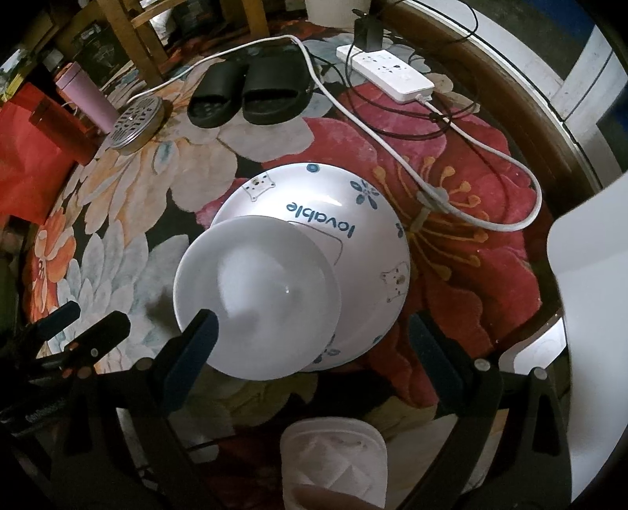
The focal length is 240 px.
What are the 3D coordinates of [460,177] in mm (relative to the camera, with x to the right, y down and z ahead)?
(208, -99, 274)

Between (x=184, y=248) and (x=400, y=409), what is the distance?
313mm

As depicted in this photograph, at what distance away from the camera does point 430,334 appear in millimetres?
86

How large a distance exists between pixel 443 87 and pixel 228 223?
46.2 cm

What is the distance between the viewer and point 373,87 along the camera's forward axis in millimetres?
328

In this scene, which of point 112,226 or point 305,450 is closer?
point 305,450

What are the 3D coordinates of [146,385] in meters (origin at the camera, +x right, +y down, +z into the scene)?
(-0.052, 0.043, 0.054)

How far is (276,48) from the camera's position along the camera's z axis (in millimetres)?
364

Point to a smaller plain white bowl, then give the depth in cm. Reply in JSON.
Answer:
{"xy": [255, 297], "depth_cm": 16.8}

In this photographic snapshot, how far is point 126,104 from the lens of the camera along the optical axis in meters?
0.38

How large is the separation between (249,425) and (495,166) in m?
0.48

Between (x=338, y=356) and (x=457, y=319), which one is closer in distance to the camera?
(x=338, y=356)

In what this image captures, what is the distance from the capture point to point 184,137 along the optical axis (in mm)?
331

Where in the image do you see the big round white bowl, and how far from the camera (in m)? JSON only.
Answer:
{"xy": [353, 219], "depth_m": 0.229}

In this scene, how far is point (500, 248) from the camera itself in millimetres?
242

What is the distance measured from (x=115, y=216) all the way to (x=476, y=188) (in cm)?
55.9

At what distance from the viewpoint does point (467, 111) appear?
0.31m

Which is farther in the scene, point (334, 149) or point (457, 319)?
point (334, 149)

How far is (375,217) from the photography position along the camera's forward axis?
0.22 m
